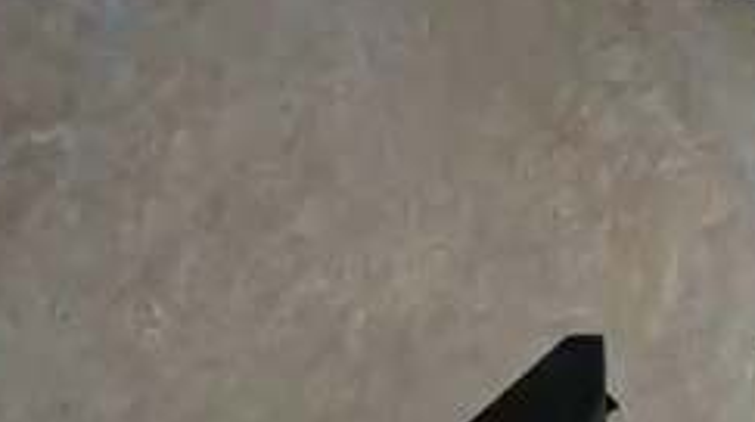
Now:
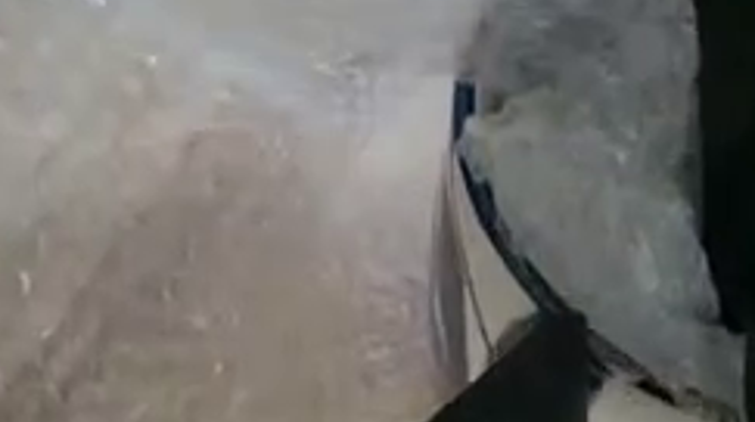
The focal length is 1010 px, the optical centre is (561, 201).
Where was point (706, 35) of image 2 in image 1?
moved
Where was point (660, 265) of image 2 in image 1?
out of view
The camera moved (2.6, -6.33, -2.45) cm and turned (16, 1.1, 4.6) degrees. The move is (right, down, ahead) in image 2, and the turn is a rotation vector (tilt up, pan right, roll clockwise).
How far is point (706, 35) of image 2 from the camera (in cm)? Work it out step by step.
Same point in image 1: it moved, so can't triangulate
Depth ≈ 12.4 cm
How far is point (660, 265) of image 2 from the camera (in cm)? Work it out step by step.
Same point in image 1: out of view, so can't triangulate
Depth ≈ 12.3 cm
